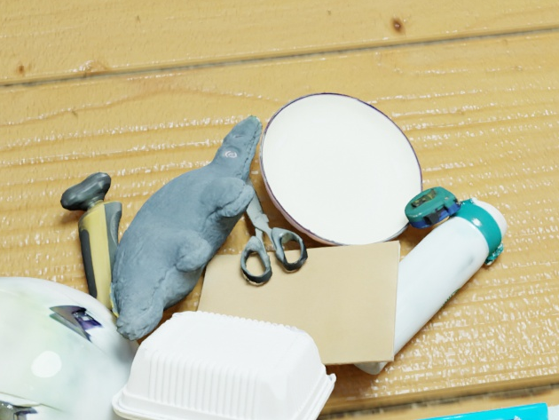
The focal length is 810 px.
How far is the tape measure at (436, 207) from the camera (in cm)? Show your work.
Opposite edges: (408, 220), (454, 195)
Actual span parallel to the image plane ≈ 5.7 cm
Span in pixels = √((454 - 408)² + (220 - 195)²) = 52 px
Depth = focal length × actual span / span in pixels = 810 × 5.7 / 52 = 88.8 cm
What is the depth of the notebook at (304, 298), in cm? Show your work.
Opposite edges: (197, 310), (397, 294)
Actual span parallel to the image plane ≈ 20.2 cm
Span in pixels = √((397 - 197)² + (310 - 294)²) = 201 px
Depth = focal length × actual span / span in pixels = 810 × 20.2 / 201 = 81.4 cm
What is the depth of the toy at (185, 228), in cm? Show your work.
Opposite edges: (255, 117), (116, 323)
Actual span parallel to the image plane ≈ 25.8 cm
Span in pixels = √((255 - 116)² + (323 - 117)²) = 249 px
Depth = focal length × actual span / span in pixels = 810 × 25.8 / 249 = 83.9 cm
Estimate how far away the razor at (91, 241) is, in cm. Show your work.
Opposite edges: (74, 185), (113, 312)
Actual span parallel to the image plane ≈ 14.4 cm
Span in pixels = √((113 - 74)² + (312 - 185)²) = 133 px
Depth = focal length × actual span / span in pixels = 810 × 14.4 / 133 = 87.7 cm
